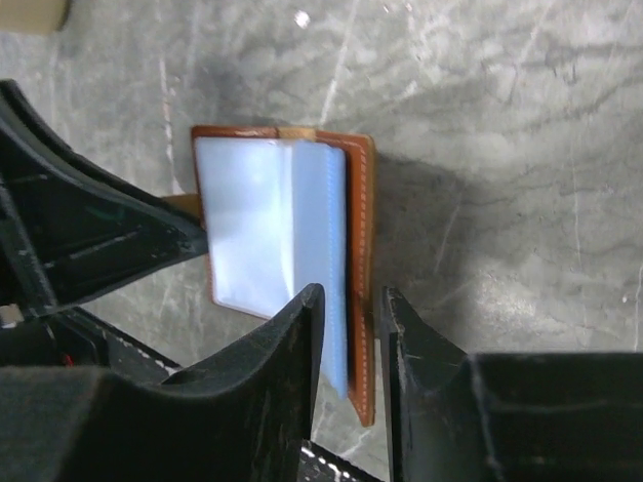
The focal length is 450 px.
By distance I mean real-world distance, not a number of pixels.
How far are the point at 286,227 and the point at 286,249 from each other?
1.1cm

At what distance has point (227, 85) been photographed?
24.3 centimetres

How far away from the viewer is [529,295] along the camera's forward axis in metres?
0.16

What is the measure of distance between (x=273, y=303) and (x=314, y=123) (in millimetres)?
91

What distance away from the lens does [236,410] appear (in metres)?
0.06

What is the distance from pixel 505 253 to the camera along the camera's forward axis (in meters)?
0.16

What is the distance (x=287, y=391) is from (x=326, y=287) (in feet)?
0.26

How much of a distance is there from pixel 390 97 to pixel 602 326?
0.381 feet

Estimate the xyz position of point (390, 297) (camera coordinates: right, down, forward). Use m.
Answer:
(0.020, 0.016, 0.126)

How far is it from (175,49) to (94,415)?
0.888 ft

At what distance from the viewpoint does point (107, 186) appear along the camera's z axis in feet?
0.73

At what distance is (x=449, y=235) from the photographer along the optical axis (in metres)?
0.17

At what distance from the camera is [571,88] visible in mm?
133

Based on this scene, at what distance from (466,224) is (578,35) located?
7.3 cm

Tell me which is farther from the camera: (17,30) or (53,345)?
(53,345)

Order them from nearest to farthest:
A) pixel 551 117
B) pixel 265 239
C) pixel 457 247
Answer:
pixel 551 117 → pixel 457 247 → pixel 265 239

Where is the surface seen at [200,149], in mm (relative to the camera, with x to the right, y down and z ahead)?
(-62, -48, 238)

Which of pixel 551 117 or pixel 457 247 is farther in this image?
pixel 457 247

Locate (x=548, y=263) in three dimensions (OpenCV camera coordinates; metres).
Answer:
(0.080, 0.008, 0.149)

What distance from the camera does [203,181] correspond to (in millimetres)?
241

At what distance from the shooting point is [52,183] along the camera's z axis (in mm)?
209

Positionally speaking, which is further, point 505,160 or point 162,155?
point 162,155

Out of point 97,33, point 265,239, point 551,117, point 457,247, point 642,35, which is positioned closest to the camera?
point 642,35
